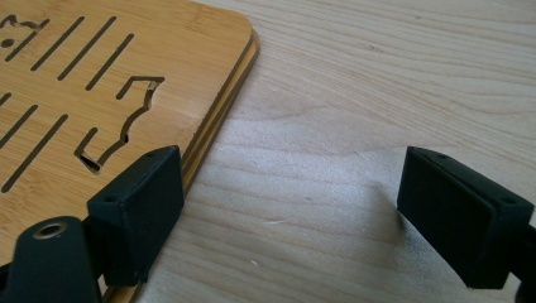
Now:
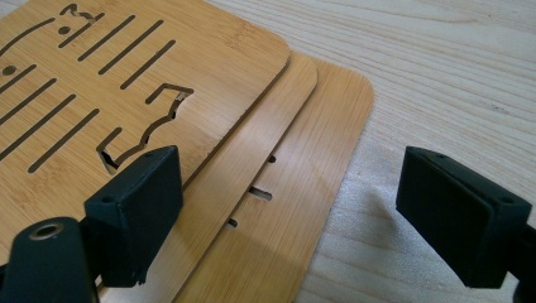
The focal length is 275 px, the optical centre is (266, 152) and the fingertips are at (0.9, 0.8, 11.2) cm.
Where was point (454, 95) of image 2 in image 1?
[336, 39]
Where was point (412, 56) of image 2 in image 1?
[302, 9]
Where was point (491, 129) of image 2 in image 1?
[366, 66]
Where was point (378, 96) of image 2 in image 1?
[266, 45]
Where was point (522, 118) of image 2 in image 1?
[394, 54]
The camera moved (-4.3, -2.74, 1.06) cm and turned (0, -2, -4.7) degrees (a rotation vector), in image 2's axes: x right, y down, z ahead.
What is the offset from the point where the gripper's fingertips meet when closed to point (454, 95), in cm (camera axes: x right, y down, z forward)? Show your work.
In image 1: (336, 39)
Lens distortion: small
With the camera's turn undone = (336, 39) rotated by (0, 2, 4.7) degrees = (355, 44)
Shift in x = 355 - 454 = -99 px
Pixels from centre = 355 - 266 = 89 px
Depth = (focal length · move right - pixels from centre · move ahead) / shift = (275 · (-4.3) - 89 · 1.06) / (-99) = (-1182.5 - 94.34) / (-99) = -1276.84 / (-99) = 12.9 cm
Right of the camera = (x - centre x) · depth / focal length = (454 - 266) · 12.9 / 275 = 8.8 cm
Down from the camera = (y - centre y) · depth / focal length = (95 - 152) · 12.9 / 275 = -2.7 cm
From the fingertips = (right, down, depth) - fingertips = (8.8, -2.7, 12.9) - (0.9, 0.8, 11.2) = (7.9, -3.5, 1.7) cm
Between the fingers? no
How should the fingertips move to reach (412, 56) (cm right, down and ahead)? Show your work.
In image 1: (302, 9)
Lens distortion: small
With the camera's turn undone = (302, 9) rotated by (0, 2, 4.7) degrees = (323, 12)
Shift in x = 323 - 412 = -89 px
Pixels from centre = 323 - 266 = 57 px
Depth = (focal length · move right - pixels from centre · move ahead) / shift = (275 · (-4.3) - 57 · 1.06) / (-89) = (-1182.5 - 60.42) / (-89) = -1242.92 / (-89) = 14.0 cm
Right of the camera = (x - centre x) · depth / focal length = (412 - 266) · 14.0 / 275 = 7.4 cm
Down from the camera = (y - centre y) · depth / focal length = (56 - 152) · 14.0 / 275 = -4.9 cm
From the fingertips = (right, down, depth) - fingertips = (7.4, -4.9, 14.0) - (0.9, 0.8, 11.2) = (6.5, -5.7, 2.8) cm
Between the fingers? no
